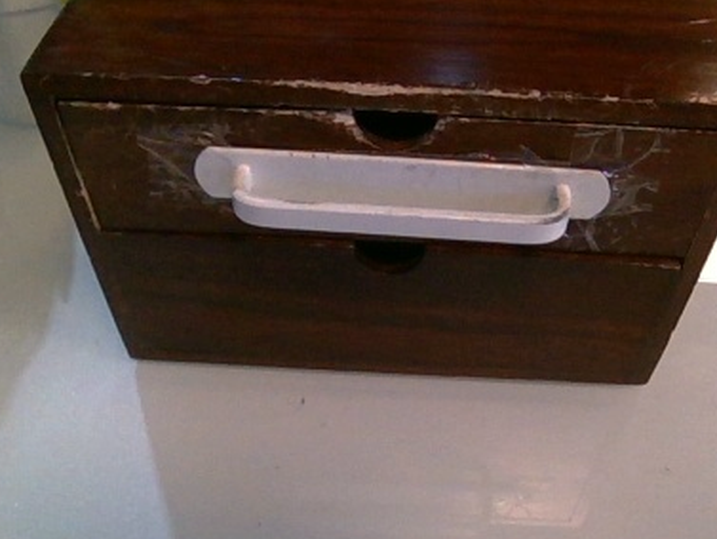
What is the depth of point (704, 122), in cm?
35.4
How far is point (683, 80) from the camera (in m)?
0.36
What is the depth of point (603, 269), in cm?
42.8
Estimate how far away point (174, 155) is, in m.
0.38
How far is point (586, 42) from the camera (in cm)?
38.3
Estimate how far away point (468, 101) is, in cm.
35.1
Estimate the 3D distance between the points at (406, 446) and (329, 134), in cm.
22.2
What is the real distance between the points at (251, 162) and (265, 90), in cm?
3.8
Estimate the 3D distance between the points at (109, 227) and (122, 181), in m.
0.03
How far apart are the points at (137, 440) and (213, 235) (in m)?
0.15
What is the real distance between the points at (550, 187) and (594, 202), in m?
0.04
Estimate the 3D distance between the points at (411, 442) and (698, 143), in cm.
24.9
